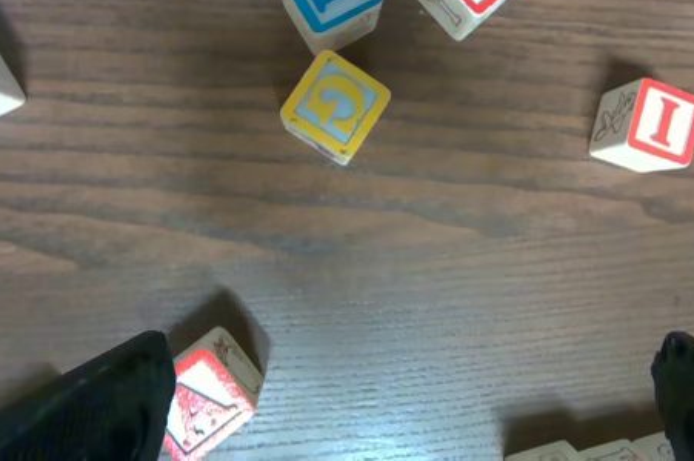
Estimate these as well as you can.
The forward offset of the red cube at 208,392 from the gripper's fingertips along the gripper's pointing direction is 0.05 m.
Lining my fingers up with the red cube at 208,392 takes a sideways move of 0.07 m to the left.
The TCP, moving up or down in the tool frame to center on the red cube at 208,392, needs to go 0.06 m down.
